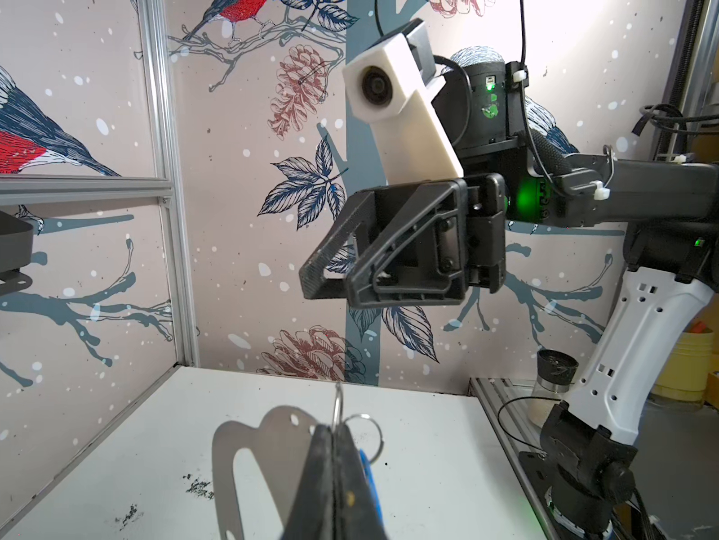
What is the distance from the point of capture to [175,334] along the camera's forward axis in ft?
2.445

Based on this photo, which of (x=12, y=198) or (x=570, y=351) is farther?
(x=570, y=351)

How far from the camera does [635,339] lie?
0.393 m

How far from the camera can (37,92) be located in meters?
0.403

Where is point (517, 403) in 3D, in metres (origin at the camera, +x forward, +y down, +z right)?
(0.687, 0.264, 0.330)

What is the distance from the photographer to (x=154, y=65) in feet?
1.963

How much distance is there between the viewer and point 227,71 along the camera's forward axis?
1.993ft

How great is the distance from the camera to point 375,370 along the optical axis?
0.773 m

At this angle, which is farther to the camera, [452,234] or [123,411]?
[123,411]

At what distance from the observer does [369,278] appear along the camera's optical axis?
143mm

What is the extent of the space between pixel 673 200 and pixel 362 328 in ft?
1.801

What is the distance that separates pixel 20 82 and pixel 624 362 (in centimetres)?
87.5

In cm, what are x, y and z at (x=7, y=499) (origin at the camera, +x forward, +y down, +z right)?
(38.7, 30.7, -50.2)

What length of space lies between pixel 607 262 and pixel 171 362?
1024 mm

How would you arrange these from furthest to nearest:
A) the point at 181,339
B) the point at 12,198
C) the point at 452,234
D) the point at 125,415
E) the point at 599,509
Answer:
the point at 181,339 → the point at 125,415 → the point at 599,509 → the point at 12,198 → the point at 452,234

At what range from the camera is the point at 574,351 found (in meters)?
0.739

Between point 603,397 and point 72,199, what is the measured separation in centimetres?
78.1
